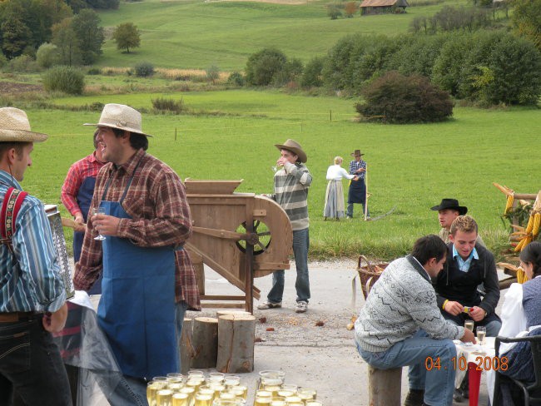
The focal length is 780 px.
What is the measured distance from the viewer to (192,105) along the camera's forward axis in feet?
203

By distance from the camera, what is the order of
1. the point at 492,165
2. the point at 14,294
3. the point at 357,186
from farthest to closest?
1. the point at 492,165
2. the point at 357,186
3. the point at 14,294

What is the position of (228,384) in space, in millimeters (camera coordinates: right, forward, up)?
(-220, 4098, -953)

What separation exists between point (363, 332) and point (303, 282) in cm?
361

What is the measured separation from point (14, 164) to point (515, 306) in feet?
11.7

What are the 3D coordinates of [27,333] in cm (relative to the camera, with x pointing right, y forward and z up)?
(-123, 397, -66)

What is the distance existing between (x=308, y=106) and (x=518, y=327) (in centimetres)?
5789

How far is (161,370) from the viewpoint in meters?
5.05

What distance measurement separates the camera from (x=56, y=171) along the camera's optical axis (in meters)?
29.8

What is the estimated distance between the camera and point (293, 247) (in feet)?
32.4

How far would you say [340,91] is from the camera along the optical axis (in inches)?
2940

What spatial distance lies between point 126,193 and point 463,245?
3229 millimetres

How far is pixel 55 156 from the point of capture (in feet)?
114

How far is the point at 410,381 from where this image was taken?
6.48 metres

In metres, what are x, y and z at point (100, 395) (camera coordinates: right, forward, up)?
(-1.17, 5.38, -1.32)

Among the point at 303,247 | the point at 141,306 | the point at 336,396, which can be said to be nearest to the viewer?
the point at 141,306

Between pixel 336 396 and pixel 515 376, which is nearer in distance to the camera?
pixel 515 376

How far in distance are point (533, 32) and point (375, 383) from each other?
72975mm

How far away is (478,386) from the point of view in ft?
19.2

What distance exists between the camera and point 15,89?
66188mm

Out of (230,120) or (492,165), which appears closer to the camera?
(492,165)

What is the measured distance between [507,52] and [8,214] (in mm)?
60175

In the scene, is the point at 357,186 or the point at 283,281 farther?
the point at 357,186
